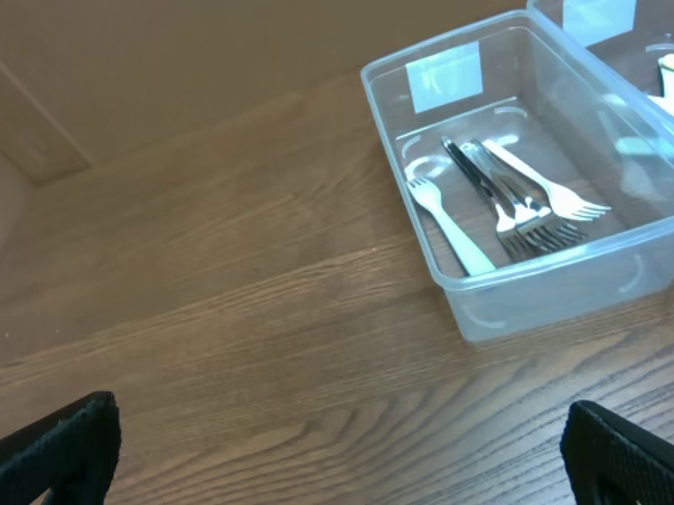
> What's the 3D distance the spot at column 461, row 422 to the spot at column 44, row 378?
(A) 24.2 in
(B) 34.3 in
(C) 17.0 in
(C)
> Tell me the distance from the viewpoint to the spot at column 461, row 422.
(A) 7.9 in
(B) 12.8 in
(B)
> What's the straight distance from the spot at column 135, row 292 over to the spot at column 163, row 96?
(A) 23.0 in
(B) 40.1 in
(C) 13.2 in
(C)
> Estimate the distance that separates the spot at column 625, row 167 and the spot at column 79, row 68.
(A) 27.4 in
(B) 39.1 in
(A)
